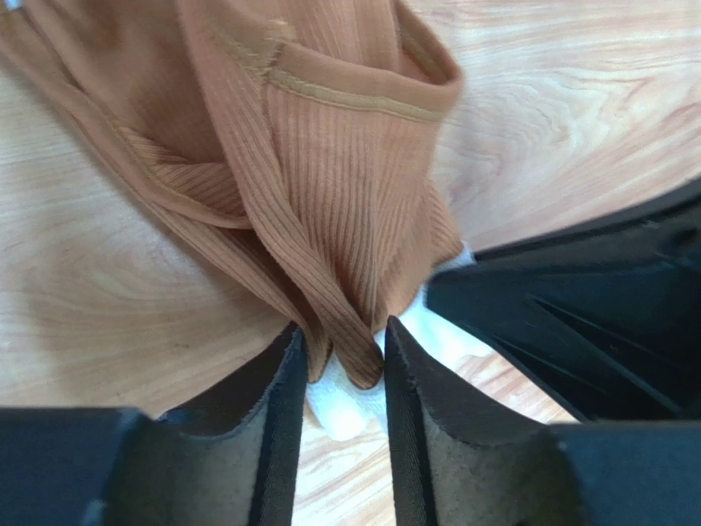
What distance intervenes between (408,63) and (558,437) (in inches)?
4.92

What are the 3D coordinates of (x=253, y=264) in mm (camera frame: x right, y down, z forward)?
(-27, 0, 133)

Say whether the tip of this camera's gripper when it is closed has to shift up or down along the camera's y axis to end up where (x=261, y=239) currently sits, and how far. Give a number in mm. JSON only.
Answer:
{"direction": "up", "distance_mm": 27}

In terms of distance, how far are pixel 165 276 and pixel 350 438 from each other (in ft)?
0.304

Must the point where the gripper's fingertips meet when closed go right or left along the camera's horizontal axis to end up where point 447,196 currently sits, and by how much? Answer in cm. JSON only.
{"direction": "right", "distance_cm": 4.0}

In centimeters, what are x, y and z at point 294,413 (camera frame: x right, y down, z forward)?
(-1.3, 3.6, 11.3)

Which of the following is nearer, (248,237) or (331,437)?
(248,237)

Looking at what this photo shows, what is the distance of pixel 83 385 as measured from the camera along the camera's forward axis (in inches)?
4.83

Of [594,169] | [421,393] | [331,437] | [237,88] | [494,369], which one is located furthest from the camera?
[594,169]

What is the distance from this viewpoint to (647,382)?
0.124 m

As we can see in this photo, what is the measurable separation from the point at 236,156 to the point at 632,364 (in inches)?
4.61

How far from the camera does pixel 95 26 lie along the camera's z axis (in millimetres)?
111

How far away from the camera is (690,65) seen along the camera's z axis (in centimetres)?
28.6

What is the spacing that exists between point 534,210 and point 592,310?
99mm

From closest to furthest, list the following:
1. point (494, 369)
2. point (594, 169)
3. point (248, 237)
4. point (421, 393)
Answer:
point (421, 393), point (248, 237), point (494, 369), point (594, 169)

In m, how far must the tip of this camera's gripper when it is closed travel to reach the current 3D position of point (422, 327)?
0.041

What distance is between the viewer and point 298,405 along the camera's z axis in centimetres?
12.0

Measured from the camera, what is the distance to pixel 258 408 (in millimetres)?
79

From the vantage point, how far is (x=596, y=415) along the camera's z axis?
0.450ft

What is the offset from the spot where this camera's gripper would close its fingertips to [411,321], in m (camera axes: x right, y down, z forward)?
(0.023, 0.000, 0.018)

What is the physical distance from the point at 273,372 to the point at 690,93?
0.323m

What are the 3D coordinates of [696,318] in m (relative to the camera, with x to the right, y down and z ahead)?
(0.083, 0.013, 0.113)

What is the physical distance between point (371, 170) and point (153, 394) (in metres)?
0.088

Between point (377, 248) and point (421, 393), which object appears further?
point (377, 248)

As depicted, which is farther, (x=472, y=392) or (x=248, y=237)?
(x=248, y=237)

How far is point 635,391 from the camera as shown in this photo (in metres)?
0.129

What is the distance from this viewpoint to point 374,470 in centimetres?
18.6
